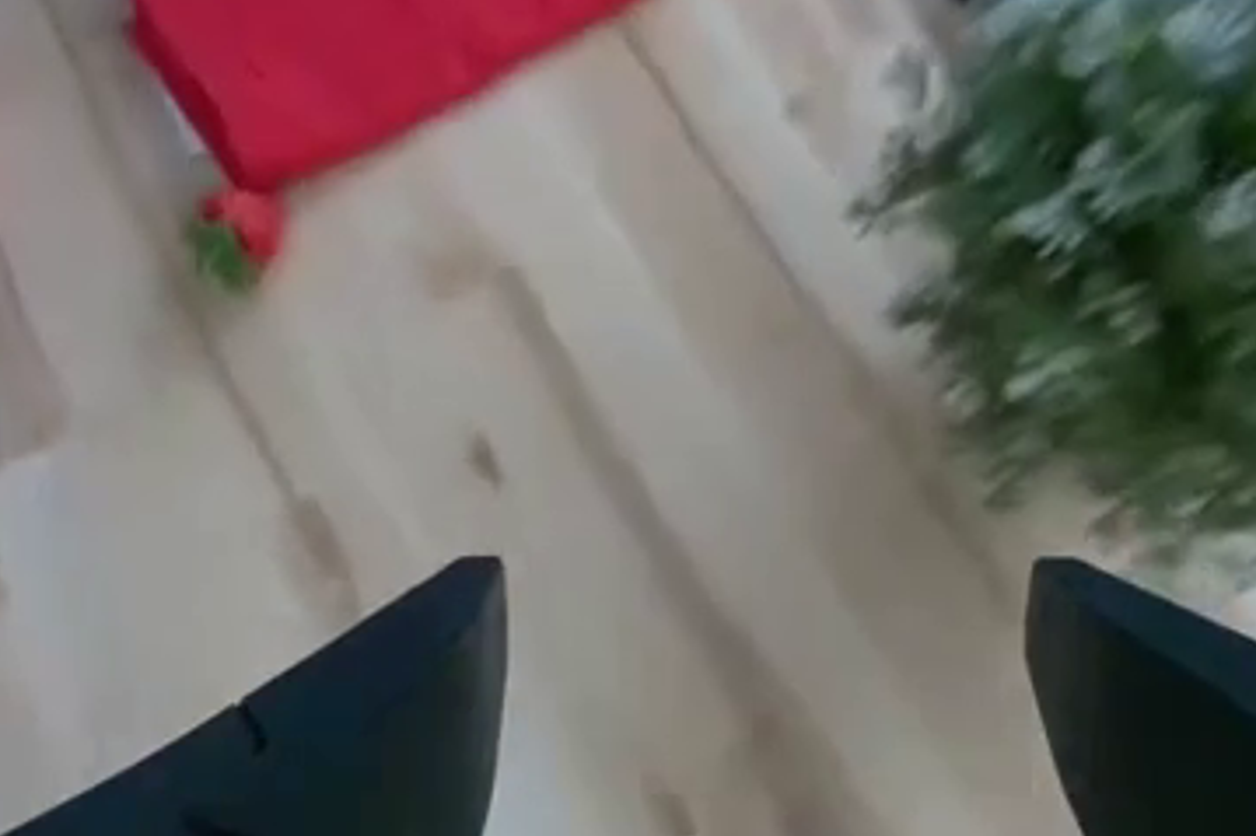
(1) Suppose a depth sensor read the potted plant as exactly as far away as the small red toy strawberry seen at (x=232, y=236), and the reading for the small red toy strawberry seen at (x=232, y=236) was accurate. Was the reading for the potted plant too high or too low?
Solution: too high
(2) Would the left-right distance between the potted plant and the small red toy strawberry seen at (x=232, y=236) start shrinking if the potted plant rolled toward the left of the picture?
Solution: yes
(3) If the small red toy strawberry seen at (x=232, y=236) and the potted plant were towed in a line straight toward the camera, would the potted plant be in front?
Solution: yes
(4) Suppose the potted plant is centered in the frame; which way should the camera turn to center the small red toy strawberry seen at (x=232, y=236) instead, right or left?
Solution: left
